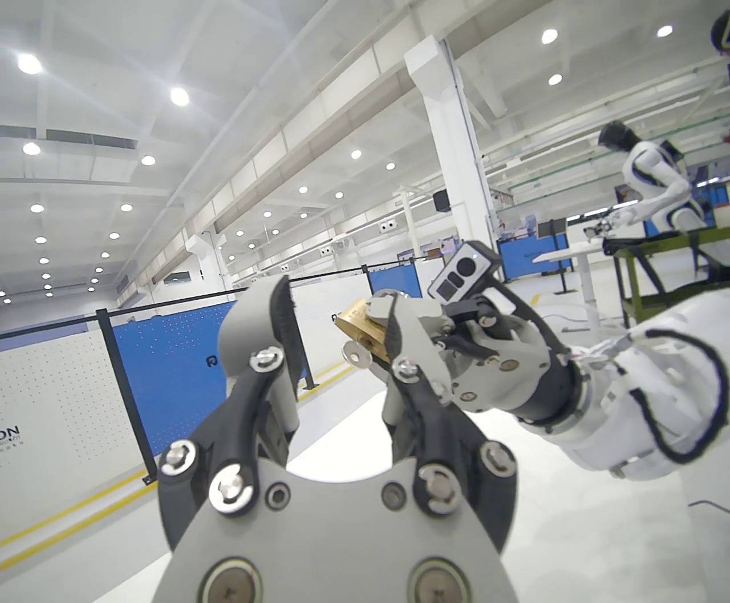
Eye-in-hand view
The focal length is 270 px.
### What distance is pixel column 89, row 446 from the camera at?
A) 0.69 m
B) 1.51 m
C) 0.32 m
B)

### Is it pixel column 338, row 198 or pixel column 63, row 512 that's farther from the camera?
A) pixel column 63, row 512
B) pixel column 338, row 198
B)

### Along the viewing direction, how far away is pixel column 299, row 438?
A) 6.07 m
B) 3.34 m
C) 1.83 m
C)

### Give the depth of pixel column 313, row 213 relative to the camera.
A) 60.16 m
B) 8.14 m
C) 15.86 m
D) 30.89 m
B)

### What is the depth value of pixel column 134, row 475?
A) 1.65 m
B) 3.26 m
A)

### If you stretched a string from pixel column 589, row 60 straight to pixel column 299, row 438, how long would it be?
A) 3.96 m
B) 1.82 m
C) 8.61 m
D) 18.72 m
C)

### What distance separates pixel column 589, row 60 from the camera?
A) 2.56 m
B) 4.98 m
B)

